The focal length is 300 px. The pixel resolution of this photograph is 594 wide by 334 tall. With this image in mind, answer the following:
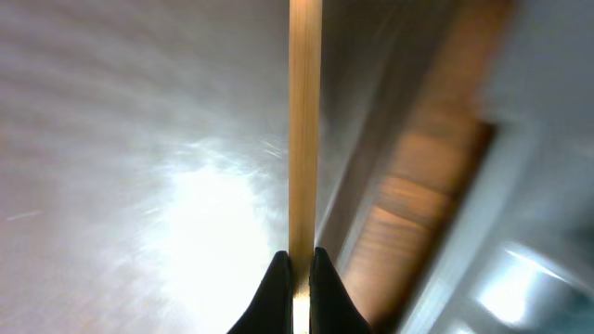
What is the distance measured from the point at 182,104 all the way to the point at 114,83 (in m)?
0.031

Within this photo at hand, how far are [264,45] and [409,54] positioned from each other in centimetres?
6.3

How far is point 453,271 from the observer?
0.174m

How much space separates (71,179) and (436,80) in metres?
0.184

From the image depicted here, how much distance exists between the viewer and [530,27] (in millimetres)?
127

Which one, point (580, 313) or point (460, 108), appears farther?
point (580, 313)

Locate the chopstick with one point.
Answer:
[303, 139]

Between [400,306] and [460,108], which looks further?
[400,306]

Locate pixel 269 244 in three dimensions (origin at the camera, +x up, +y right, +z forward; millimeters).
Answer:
(-43, -13, 166)

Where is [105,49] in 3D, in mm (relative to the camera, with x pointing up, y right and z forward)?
(51, -82, 130)

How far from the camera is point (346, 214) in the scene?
6.20 inches

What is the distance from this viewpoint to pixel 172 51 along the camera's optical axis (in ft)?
0.428

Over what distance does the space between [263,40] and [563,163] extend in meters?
0.157

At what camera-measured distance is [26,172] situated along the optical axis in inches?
5.92

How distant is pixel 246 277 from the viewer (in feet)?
0.570

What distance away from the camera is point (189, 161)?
14.9cm

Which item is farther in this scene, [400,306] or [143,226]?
[400,306]

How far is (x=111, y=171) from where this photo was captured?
150mm
